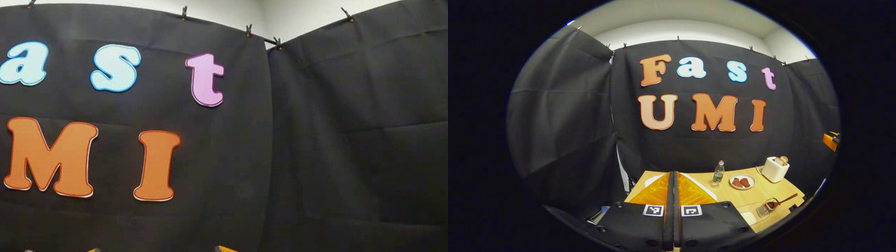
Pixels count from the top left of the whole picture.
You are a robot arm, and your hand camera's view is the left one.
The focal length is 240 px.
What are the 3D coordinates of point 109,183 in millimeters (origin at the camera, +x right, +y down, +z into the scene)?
(-407, 236, 736)

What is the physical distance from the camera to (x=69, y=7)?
29.61 inches

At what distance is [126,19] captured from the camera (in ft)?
2.854

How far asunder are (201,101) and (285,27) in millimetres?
955

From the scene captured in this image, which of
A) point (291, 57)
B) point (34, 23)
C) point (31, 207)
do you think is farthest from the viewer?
point (291, 57)

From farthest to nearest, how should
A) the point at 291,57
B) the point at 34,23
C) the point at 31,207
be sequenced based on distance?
the point at 291,57 > the point at 34,23 > the point at 31,207

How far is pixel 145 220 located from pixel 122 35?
0.872 metres

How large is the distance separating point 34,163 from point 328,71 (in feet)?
4.205

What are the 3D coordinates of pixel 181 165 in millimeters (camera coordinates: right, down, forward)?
(-163, 175, 877)

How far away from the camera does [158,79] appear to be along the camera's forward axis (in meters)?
0.888

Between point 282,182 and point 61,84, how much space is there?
1.020 metres

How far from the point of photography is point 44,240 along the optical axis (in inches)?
22.37

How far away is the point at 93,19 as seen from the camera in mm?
797

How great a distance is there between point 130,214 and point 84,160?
28.9 cm

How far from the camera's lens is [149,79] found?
2.853 feet

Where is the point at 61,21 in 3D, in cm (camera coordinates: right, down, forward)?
(-64.4, -55.4, 72.8)

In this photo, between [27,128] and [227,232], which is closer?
[27,128]

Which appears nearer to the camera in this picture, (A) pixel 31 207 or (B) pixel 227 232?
(A) pixel 31 207

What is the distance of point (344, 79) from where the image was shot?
88.8cm

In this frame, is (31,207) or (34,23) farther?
(34,23)

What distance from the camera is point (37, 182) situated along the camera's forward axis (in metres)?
0.599

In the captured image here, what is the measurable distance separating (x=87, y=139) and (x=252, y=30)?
4.276ft

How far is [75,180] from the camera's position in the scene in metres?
0.674
